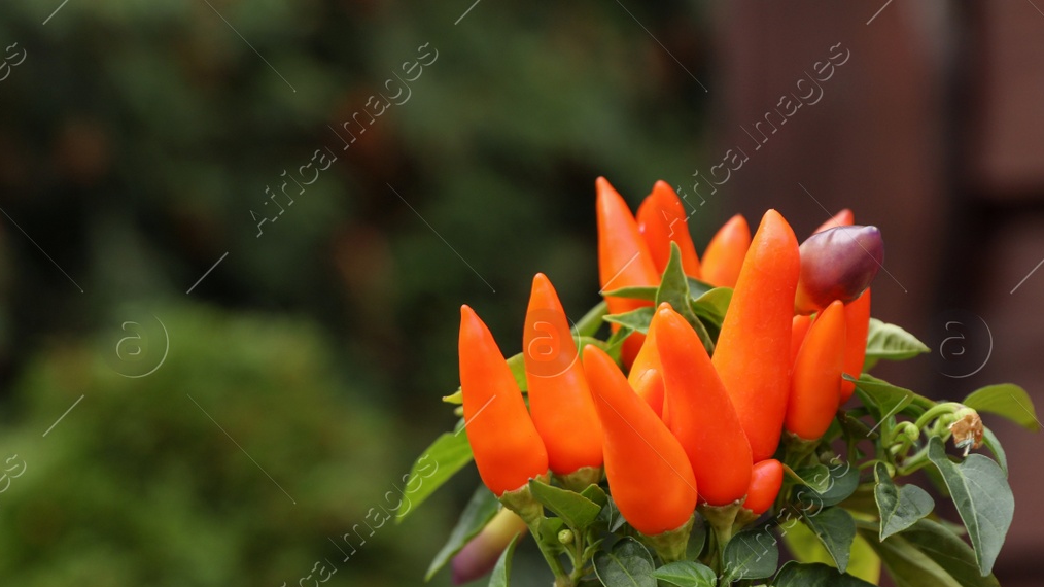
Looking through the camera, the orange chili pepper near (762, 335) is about 367 millimetres away.
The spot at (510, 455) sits 375 millimetres from the camera.
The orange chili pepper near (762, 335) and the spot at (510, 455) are 55 millimetres apart.
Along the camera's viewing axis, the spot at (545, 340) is 376 millimetres out.
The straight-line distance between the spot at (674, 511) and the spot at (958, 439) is 57 millimetres.
